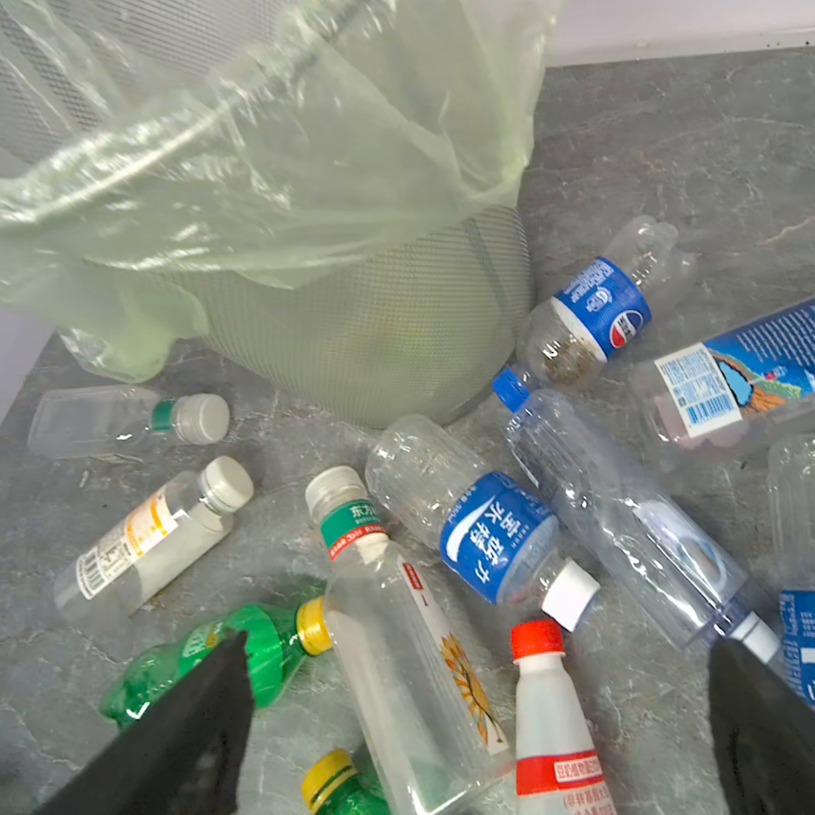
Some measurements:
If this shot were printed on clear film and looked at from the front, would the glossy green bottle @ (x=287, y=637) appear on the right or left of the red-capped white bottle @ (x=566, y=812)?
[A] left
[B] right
[A] left
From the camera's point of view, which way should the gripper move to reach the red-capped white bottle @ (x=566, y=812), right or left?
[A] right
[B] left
[A] right
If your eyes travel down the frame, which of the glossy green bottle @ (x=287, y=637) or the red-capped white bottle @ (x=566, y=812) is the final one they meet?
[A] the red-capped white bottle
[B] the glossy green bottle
[A] the red-capped white bottle
